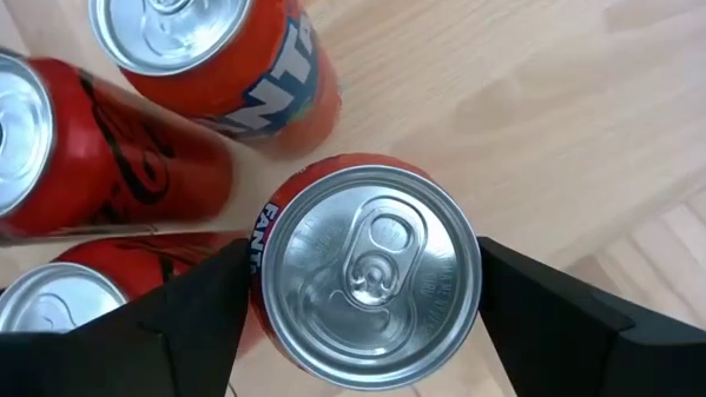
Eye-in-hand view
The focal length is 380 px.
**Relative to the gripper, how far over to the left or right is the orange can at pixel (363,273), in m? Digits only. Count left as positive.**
+0.003

